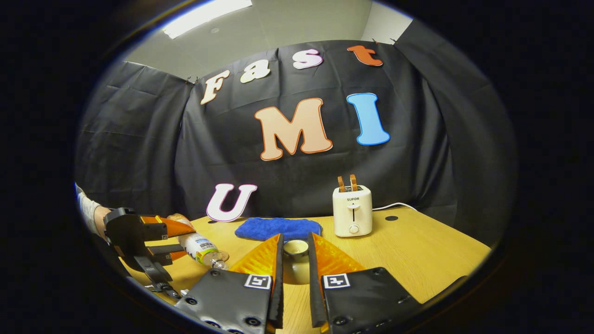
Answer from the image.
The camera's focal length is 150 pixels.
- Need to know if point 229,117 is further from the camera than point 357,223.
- yes
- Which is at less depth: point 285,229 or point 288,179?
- The nearer one is point 285,229.
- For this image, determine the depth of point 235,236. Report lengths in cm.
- Approximately 51 cm.
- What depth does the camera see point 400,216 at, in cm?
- 47 cm, roughly.
